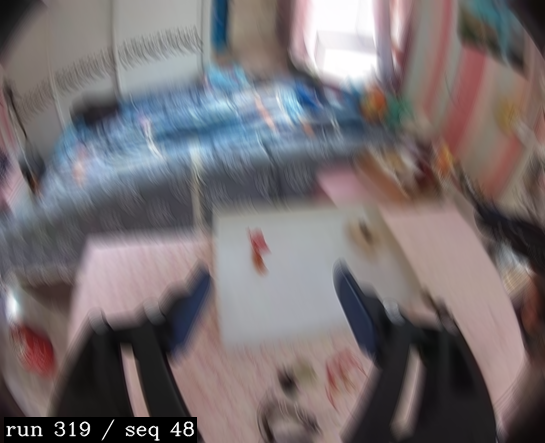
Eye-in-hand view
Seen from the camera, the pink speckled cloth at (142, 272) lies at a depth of 30.3 centimetres.
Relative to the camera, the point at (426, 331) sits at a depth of 6.1 centimetres.
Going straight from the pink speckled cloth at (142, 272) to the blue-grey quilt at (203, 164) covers 37.6 centimetres.
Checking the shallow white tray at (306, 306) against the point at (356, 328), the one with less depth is the point at (356, 328).
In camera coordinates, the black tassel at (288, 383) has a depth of 20.5 centimetres.
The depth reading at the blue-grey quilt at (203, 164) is 58.3 centimetres.
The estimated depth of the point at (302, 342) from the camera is 25.3 centimetres.
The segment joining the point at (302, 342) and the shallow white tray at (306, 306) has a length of 5.7 centimetres.
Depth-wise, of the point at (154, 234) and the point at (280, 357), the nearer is the point at (280, 357).
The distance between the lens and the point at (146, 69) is 150.4 centimetres.
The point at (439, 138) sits 79.1 centimetres from the camera.
